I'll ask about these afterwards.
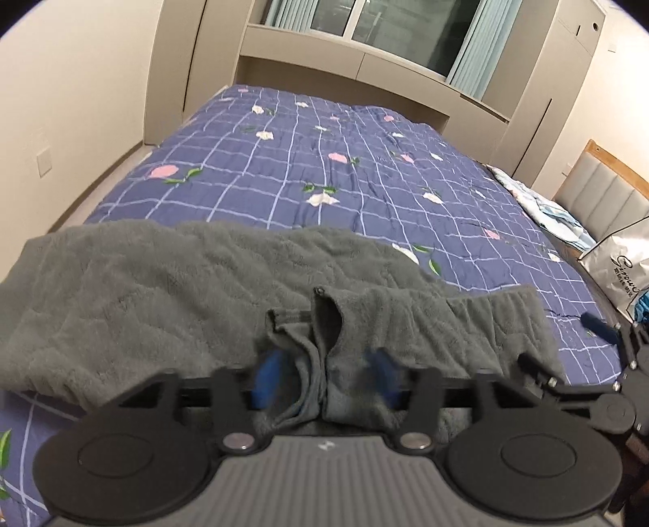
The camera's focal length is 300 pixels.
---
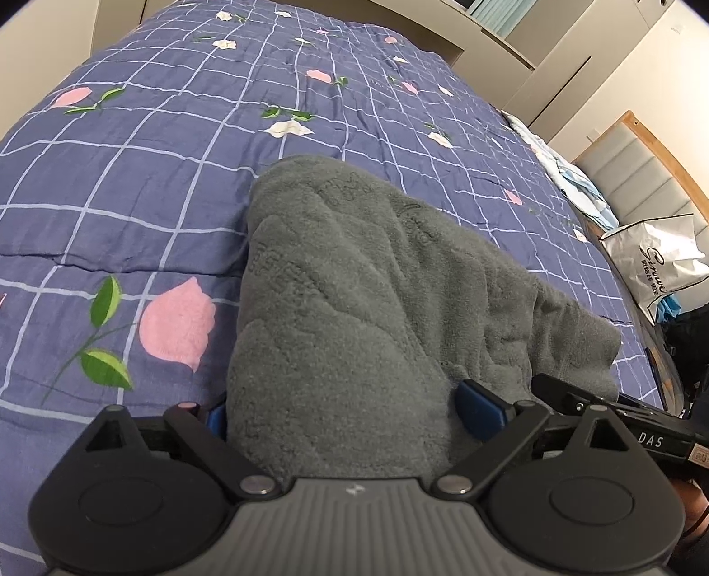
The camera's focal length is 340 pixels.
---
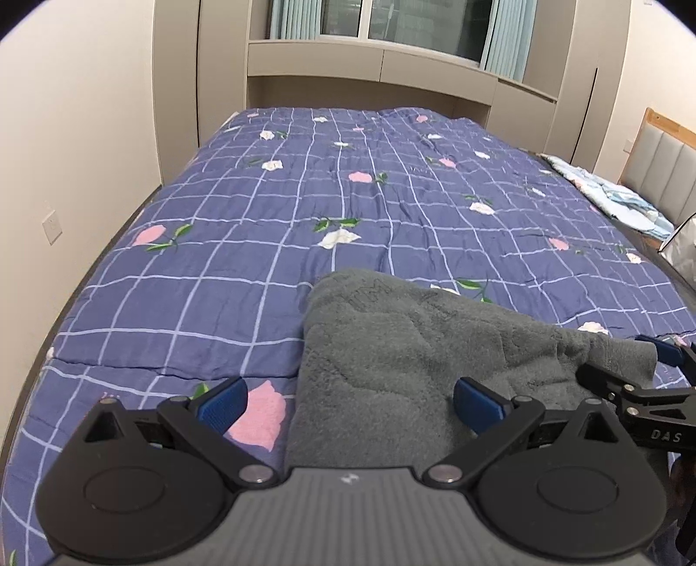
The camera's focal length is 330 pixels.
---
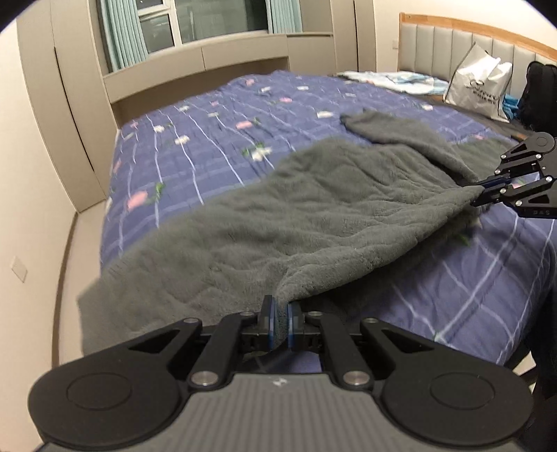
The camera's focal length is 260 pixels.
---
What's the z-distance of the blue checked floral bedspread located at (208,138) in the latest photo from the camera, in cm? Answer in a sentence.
Relative to the camera, the blue checked floral bedspread located at (208,138) in the latest photo sits at a depth of 60.3 cm.
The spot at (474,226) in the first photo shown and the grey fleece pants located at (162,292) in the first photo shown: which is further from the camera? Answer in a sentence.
Between the spot at (474,226) in the first photo shown and the grey fleece pants located at (162,292) in the first photo shown, the greater distance from the camera belongs to the spot at (474,226) in the first photo shown.
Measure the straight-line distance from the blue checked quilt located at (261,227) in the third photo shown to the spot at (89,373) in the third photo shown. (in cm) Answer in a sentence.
The straight-line distance between the blue checked quilt located at (261,227) in the third photo shown and the spot at (89,373) in the third photo shown is 26.3 cm.
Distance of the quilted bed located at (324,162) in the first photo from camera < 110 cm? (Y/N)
Y
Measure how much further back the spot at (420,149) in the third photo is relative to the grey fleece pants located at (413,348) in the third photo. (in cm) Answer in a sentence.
Relative to the camera, the spot at (420,149) in the third photo is deeper than the grey fleece pants located at (413,348) in the third photo by 61.3 cm.
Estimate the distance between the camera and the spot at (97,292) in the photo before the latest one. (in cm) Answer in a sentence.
Measured from the camera, the spot at (97,292) in the photo before the latest one is 26.7 cm away.
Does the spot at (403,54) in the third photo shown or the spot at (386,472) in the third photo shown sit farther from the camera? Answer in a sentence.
Of the two, the spot at (403,54) in the third photo shown and the spot at (386,472) in the third photo shown, the farther is the spot at (403,54) in the third photo shown.
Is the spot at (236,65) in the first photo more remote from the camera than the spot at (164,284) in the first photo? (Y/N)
Y
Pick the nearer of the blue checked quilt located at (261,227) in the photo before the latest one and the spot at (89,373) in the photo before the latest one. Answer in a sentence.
Of the blue checked quilt located at (261,227) in the photo before the latest one and the spot at (89,373) in the photo before the latest one, the one in front from the camera's view is the spot at (89,373) in the photo before the latest one.
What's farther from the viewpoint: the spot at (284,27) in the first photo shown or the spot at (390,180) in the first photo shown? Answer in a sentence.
Of the spot at (284,27) in the first photo shown and the spot at (390,180) in the first photo shown, the more remote from the camera is the spot at (284,27) in the first photo shown.
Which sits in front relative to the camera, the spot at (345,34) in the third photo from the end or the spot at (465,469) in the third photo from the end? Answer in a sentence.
Of the two, the spot at (345,34) in the third photo from the end and the spot at (465,469) in the third photo from the end, the one nearest the camera is the spot at (465,469) in the third photo from the end.
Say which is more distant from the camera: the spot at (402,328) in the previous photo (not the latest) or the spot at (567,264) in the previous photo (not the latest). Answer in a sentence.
Out of the spot at (402,328) in the previous photo (not the latest) and the spot at (567,264) in the previous photo (not the latest), the one further from the camera is the spot at (567,264) in the previous photo (not the latest).
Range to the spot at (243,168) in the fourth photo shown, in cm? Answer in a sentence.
Measured from the camera, the spot at (243,168) in the fourth photo shown is 45.0 cm away.
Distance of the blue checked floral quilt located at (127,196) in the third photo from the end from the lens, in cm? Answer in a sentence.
The camera sees the blue checked floral quilt located at (127,196) in the third photo from the end at a depth of 18.0 cm.
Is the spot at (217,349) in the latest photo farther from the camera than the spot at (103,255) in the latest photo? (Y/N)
N
